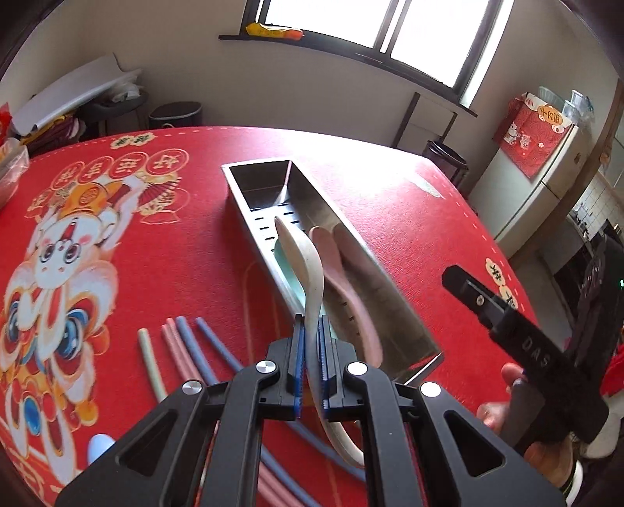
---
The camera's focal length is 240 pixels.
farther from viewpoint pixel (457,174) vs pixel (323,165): pixel (457,174)
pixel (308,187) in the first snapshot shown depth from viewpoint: 27.2 centimeters
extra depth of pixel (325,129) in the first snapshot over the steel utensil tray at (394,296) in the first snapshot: 94.0 centimeters
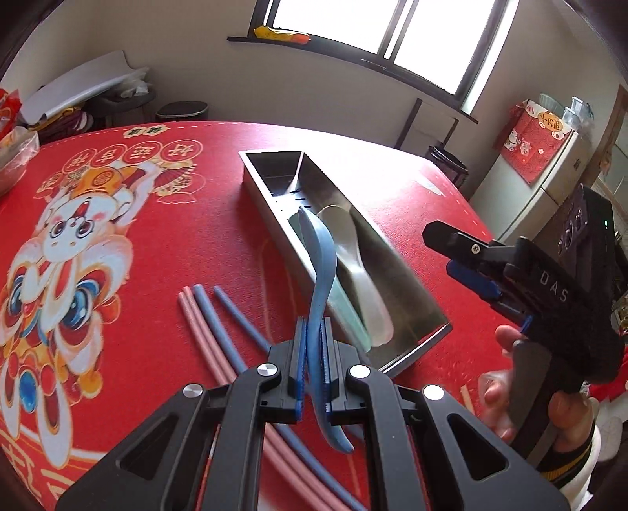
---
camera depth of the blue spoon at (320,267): 12.7 centimeters
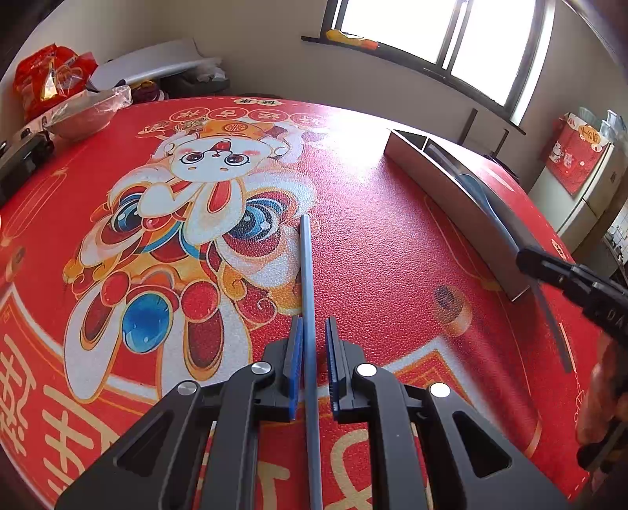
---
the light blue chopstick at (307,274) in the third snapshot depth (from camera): 15.2 centimeters
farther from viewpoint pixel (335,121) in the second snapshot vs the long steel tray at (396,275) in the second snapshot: pixel (335,121) in the second snapshot
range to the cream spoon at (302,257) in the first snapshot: 12.5 centimeters
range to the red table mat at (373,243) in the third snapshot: 18.9 centimeters
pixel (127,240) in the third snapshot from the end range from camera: 20.5 centimeters
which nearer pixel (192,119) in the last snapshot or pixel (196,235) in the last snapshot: pixel (196,235) in the last snapshot
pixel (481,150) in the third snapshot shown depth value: 118.9 centimeters
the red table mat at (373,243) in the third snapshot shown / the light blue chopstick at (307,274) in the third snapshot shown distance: 6.8 centimeters
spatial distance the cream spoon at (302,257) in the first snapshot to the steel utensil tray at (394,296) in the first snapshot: 11.1 centimeters
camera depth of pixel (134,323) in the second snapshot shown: 15.1 centimeters
